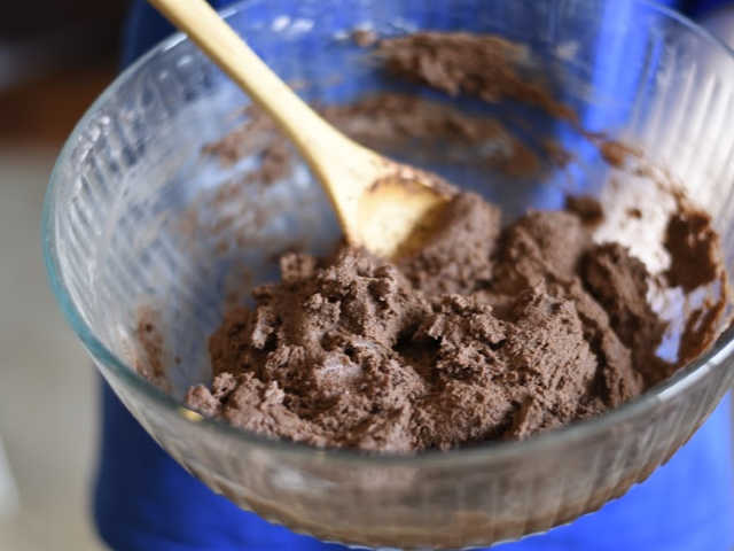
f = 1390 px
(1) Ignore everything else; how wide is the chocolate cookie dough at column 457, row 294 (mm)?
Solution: 170 mm
